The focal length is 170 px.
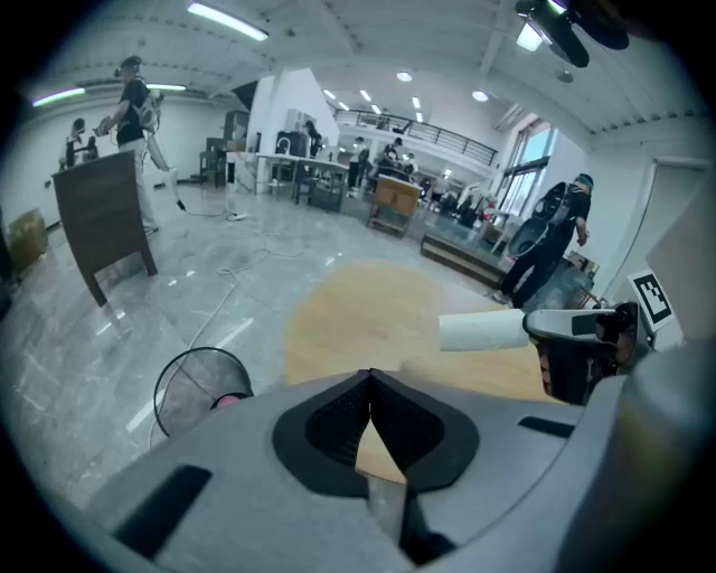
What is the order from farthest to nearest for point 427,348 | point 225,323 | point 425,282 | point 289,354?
point 225,323
point 425,282
point 427,348
point 289,354

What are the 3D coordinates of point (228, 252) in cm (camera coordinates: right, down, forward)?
(-100.4, -25.2, 104.1)

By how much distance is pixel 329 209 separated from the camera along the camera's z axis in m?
2.70

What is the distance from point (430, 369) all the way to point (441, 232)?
2.69 metres

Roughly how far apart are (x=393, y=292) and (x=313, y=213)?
2.43m

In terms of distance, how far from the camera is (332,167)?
2.19 m

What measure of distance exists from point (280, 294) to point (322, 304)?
2.348ft

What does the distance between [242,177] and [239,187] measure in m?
0.20

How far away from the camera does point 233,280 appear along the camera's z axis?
846 mm

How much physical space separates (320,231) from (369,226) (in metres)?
0.93

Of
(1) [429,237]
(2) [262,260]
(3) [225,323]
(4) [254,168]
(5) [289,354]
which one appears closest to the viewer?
(5) [289,354]

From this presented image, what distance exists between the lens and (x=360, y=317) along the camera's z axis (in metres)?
0.28

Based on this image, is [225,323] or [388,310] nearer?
[388,310]

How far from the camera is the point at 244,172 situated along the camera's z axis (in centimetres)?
252.8

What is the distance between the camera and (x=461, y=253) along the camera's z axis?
6.955ft

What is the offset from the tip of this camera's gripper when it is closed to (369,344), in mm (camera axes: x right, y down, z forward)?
(-1, 32, 133)

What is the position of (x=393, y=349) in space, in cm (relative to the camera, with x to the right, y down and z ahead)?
(4.3, 9.6, 24.5)

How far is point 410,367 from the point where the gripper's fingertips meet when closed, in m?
0.14

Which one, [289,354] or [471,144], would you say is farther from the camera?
[471,144]

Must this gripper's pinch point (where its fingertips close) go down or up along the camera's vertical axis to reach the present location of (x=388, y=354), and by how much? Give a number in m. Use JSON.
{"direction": "down", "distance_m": 0.046}

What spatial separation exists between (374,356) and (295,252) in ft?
4.14

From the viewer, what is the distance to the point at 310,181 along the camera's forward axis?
8.824 ft

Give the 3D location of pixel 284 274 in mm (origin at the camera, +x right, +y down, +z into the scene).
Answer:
(-518, -75, 1032)

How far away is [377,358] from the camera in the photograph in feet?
0.74

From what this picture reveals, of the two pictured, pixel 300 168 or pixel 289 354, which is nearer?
pixel 289 354

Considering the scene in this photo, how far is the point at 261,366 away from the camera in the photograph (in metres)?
0.55

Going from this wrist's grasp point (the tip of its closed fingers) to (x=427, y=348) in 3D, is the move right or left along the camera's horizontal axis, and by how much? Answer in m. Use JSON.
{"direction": "right", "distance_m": 0.097}
